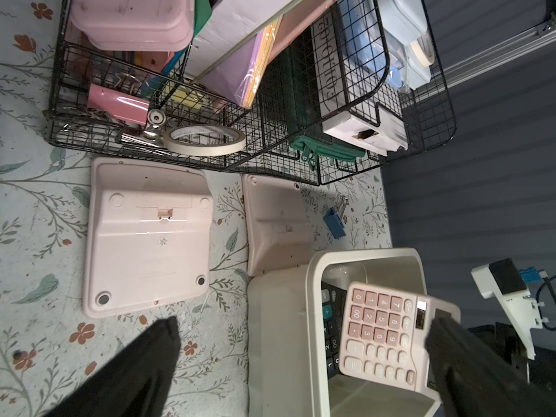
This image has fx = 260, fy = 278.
The lateral shift required before the jaws line up with the calculator at (388, 316) is 110 mm to the right.
The gripper's remaining advance to be level with the calculator at (388, 316) is 159 mm.
